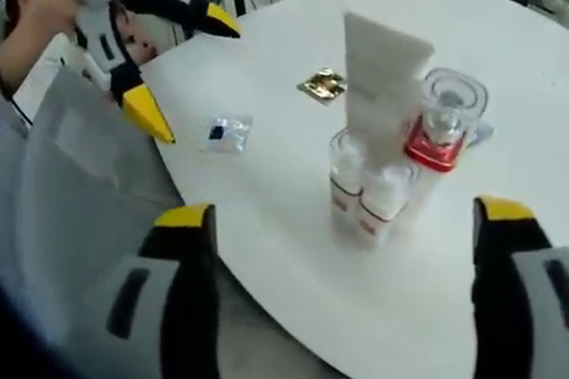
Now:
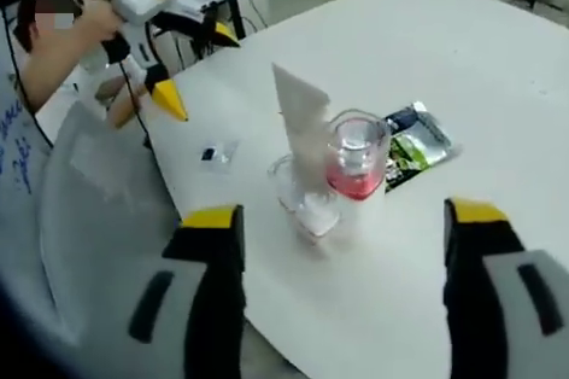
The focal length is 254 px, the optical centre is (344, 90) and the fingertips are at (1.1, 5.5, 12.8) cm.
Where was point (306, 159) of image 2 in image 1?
[376, 129]
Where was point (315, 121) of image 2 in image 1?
[405, 80]
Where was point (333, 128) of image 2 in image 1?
[428, 87]
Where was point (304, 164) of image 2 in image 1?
[367, 136]
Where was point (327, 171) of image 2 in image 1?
[406, 140]
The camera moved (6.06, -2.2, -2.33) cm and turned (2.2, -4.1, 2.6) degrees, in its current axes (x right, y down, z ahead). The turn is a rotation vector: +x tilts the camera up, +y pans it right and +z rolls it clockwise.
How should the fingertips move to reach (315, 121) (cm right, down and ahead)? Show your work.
Match in image 1: (405, 80)
Lens distortion: small
Corrected for the turn = (405, 80) rotated by (-2.2, 4.1, -2.6) degrees = (424, 86)
Disparity in x = 424 − 315 = 109 px
Pixels from centre = 424 − 344 = 80 px
Depth = (focal length × move right − pixels from centre × move ahead) ÷ disparity = (254 × 6.06 − 80 × (-2.33)) ÷ 109 = (1539.24 − (-186.4)) ÷ 109 = 1725.64 ÷ 109 = 15.8 cm
Right of the camera = (x − centre x) × depth ÷ focal length = (315 − 344) × 15.8 ÷ 254 = -1.8 cm
Down from the camera = (y − centre y) × depth ÷ focal length = (121 − 90) × 15.8 ÷ 254 = 1.9 cm
Offset = (right, down, depth) − fingertips = (-1.8, 1.9, 15.8) − (1.1, 5.5, 12.8) = (-2.9, -3.6, 3.0) cm
Between the fingers? no
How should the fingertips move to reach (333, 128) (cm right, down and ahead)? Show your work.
Match in image 1: (428, 87)
Lens distortion: small
Corrected for the turn = (428, 87) rotated by (-2.2, 4.1, -2.6) degrees = (449, 92)
Disparity in x = 449 − 333 = 116 px
Pixels from centre = 449 − 344 = 105 px
Depth = (focal length × move right − pixels from centre × move ahead) ÷ disparity = (254 × 6.06 − 105 × (-2.33)) ÷ 116 = (1539.24 − (-244.65)) ÷ 116 = 1783.89 ÷ 116 = 15.4 cm
Right of the camera = (x − centre x) × depth ÷ focal length = (333 − 344) × 15.4 ÷ 254 = -0.7 cm
Down from the camera = (y − centre y) × depth ÷ focal length = (128 − 90) × 15.4 ÷ 254 = 2.3 cm
Offset = (right, down, depth) − fingertips = (-0.7, 2.3, 15.4) − (1.1, 5.5, 12.8) = (-1.8, -3.2, 2.6) cm
Between the fingers? no
